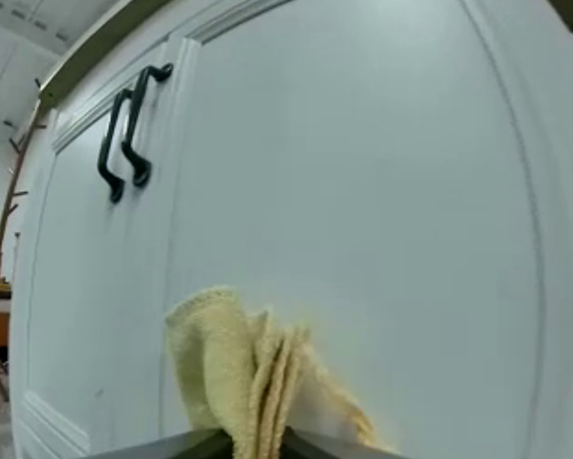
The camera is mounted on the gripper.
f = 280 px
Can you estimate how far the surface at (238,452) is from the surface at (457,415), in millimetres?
84mm
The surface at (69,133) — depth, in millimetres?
328mm
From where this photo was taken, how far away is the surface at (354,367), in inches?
4.0in
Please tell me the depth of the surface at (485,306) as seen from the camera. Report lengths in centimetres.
9.0cm
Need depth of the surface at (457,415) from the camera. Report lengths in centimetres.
8.1cm
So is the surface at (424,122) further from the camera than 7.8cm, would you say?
Yes
